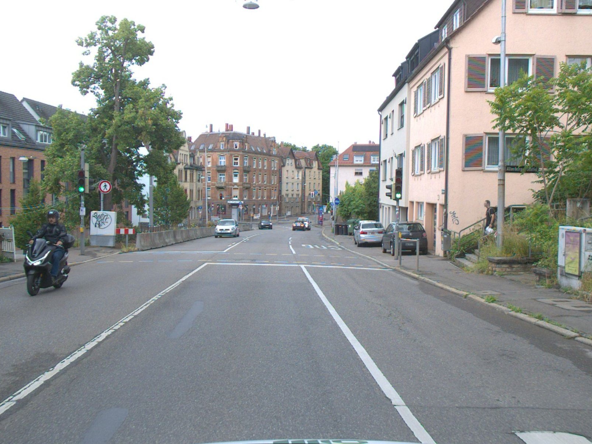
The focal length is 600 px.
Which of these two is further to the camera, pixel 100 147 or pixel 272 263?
pixel 100 147

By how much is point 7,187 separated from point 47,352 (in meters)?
51.2

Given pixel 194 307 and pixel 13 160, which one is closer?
pixel 194 307

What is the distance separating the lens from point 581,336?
861 cm

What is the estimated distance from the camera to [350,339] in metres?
7.91

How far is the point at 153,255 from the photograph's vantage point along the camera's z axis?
26118 mm

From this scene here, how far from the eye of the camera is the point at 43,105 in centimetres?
6981

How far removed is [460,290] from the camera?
1403 cm

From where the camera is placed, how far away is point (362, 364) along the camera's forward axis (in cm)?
654

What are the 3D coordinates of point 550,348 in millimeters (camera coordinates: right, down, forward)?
(3350, 1594, 7928)

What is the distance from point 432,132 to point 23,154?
138 ft

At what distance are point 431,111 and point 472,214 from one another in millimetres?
5940

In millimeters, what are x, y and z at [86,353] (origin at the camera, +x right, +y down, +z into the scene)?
(-2459, 1462, 6976)

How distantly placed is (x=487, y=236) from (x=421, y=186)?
10.3 meters

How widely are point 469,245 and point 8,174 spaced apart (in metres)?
44.5

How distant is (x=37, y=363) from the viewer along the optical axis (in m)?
6.47

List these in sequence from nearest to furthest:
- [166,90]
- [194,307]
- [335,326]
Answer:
[335,326]
[194,307]
[166,90]

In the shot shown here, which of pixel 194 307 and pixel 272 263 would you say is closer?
pixel 194 307

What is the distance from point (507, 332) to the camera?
29.4ft

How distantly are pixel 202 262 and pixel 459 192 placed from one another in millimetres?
10473

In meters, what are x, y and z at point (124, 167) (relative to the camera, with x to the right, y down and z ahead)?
(-10.63, -3.22, 36.96)

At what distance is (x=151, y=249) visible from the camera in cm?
3012

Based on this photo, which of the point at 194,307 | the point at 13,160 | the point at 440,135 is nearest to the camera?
the point at 194,307
